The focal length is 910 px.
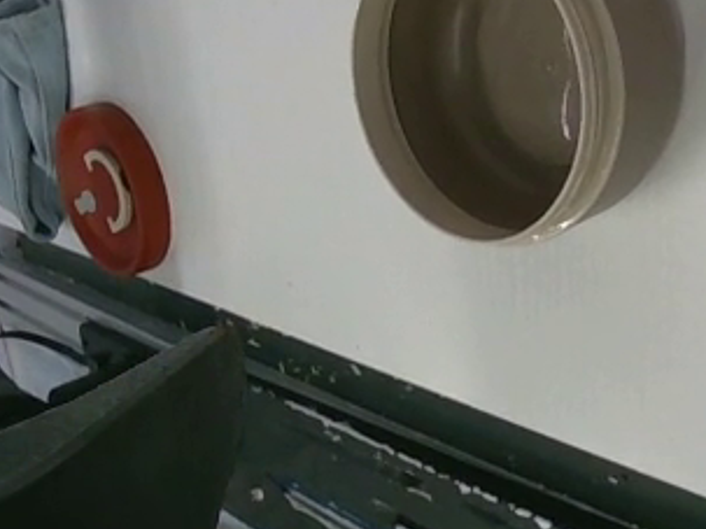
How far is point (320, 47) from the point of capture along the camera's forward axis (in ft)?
1.428

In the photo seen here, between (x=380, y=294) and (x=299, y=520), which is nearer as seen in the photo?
(x=380, y=294)

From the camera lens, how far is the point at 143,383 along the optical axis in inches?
4.68

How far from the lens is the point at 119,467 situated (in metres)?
0.109

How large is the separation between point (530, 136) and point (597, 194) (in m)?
0.069

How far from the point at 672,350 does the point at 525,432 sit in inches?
4.04

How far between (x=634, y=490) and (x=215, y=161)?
0.301 m

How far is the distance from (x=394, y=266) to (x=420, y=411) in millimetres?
87

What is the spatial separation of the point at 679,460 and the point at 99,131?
424 mm

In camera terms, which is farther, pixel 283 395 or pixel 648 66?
pixel 283 395

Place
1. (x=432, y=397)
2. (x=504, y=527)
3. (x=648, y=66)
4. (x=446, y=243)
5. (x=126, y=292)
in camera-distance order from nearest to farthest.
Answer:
(x=648, y=66) < (x=446, y=243) < (x=504, y=527) < (x=432, y=397) < (x=126, y=292)

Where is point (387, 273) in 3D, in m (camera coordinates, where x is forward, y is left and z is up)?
(0.447, -0.018, -0.004)

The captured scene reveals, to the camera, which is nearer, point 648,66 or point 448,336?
point 648,66

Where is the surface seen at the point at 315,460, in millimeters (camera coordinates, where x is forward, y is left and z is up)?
(549, 20, -115)

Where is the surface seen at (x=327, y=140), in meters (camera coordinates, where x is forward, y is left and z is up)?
(0.452, 0.011, 0.061)

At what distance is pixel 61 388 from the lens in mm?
833

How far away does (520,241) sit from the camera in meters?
0.298

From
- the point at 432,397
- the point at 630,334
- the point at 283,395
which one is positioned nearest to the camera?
the point at 630,334

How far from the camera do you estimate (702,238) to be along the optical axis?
0.302m

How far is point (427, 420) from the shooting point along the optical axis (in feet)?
1.565

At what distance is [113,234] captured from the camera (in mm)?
637

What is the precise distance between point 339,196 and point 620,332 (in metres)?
0.170

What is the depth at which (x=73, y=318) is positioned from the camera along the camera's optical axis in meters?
0.784
